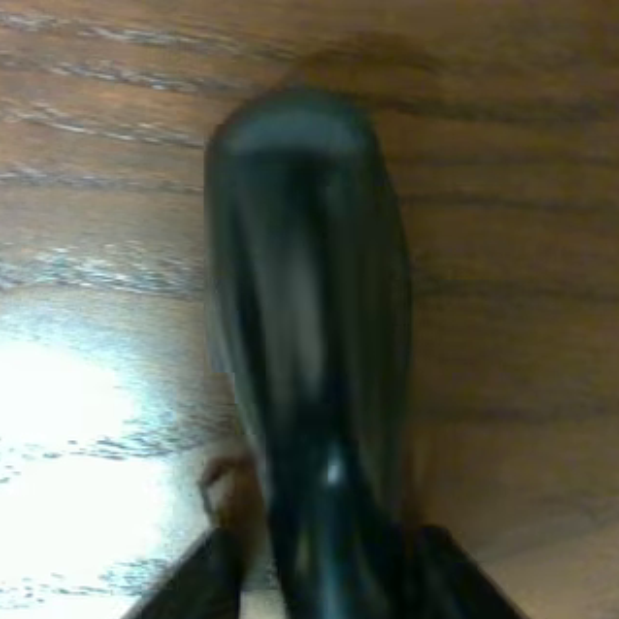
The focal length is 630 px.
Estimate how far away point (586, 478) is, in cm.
9.6
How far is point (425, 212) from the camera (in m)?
0.083
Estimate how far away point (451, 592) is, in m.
0.073
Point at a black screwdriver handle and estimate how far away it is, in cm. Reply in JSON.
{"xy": [309, 350], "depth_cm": 7.1}
